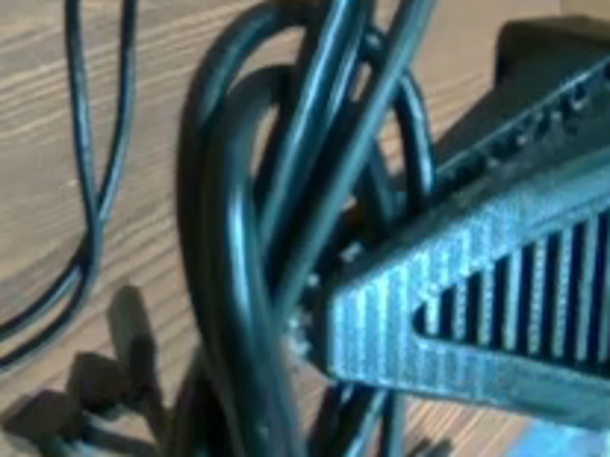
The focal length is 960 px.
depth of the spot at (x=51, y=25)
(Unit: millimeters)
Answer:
About 411mm.
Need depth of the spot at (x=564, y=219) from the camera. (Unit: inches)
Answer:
About 6.0in.
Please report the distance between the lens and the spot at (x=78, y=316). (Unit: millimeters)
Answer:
About 410mm.
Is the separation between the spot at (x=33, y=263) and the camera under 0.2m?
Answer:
No.
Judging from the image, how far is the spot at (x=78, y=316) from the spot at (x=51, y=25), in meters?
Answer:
About 0.128m.
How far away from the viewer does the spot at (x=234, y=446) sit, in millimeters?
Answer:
About 129mm.
